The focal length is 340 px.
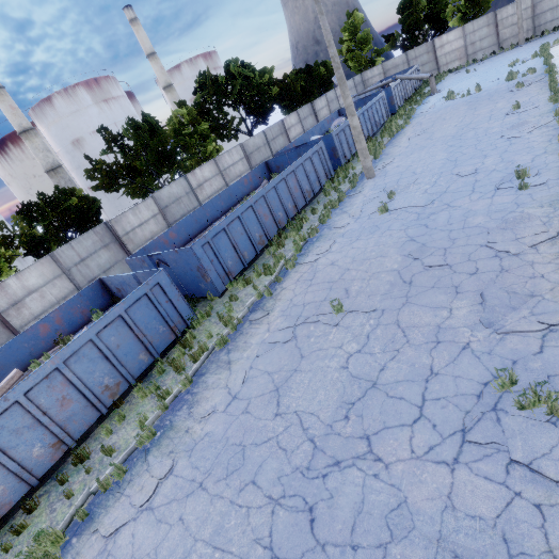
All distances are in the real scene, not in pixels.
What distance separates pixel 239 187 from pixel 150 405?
1415 centimetres

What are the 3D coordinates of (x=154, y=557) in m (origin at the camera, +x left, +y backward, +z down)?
(2.03, -5.51, 4.50)

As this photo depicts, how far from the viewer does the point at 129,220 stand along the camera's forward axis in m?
17.3

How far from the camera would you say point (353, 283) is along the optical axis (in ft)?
32.5

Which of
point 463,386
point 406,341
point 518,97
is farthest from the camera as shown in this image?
point 518,97

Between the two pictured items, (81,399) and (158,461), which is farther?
(81,399)

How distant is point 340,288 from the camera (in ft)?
32.6

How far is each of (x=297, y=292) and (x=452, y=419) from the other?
6.17m

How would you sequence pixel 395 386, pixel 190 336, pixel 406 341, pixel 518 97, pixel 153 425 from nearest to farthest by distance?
1. pixel 395 386
2. pixel 406 341
3. pixel 153 425
4. pixel 190 336
5. pixel 518 97

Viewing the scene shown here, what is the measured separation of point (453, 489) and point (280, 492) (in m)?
2.63

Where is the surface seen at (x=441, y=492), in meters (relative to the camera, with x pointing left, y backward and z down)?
(-2.20, -4.56, 2.89)

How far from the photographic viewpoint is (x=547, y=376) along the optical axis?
5271mm

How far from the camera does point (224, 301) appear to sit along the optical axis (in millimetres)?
12534

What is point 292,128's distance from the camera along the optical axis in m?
29.8

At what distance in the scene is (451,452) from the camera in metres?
4.93

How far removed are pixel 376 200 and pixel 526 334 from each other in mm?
9660

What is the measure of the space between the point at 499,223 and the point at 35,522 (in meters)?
13.1

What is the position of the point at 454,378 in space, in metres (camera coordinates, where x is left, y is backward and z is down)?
(-3.09, -5.93, 1.74)

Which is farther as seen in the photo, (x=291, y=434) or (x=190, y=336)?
(x=190, y=336)

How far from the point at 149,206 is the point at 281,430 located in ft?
49.8

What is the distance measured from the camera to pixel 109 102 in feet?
157

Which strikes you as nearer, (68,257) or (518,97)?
(68,257)

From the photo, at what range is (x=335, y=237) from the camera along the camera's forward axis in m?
13.2
